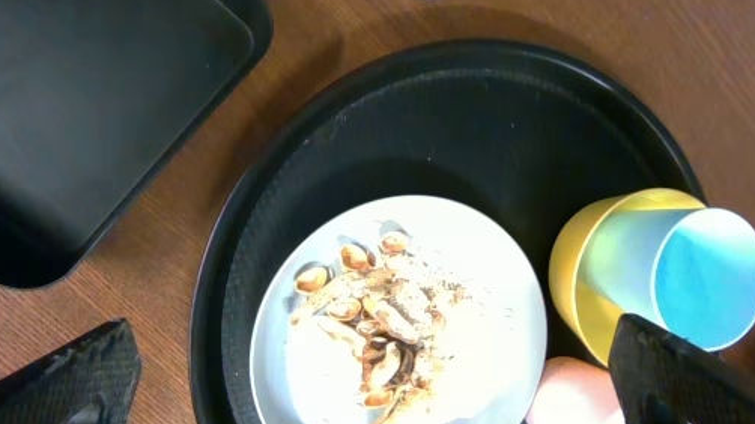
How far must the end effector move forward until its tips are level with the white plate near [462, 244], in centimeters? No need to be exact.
Around 19 centimeters forward.

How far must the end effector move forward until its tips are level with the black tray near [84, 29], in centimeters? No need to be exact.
Around 20 centimeters forward.

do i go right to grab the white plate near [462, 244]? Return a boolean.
True

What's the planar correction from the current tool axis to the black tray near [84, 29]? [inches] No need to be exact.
Move 6 inches left and 1 inch up.

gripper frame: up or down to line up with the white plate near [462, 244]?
It's down.

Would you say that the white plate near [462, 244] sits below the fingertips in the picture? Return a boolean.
False.

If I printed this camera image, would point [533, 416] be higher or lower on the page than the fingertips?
In the camera image, point [533, 416] appears lower than the fingertips.

